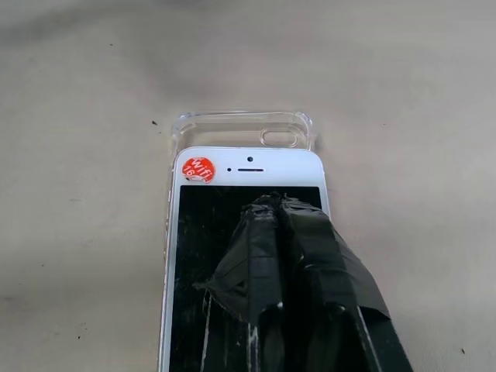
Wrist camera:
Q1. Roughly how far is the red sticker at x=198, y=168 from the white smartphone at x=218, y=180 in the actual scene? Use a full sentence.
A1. From the red sticker at x=198, y=168 to the white smartphone at x=218, y=180 it is 0.3 inches.

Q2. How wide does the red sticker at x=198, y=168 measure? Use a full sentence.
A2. The red sticker at x=198, y=168 measures 0.5 inches across.

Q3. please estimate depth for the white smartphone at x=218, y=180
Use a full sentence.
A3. The z-distance from the camera to the white smartphone at x=218, y=180 is 4.4 inches.

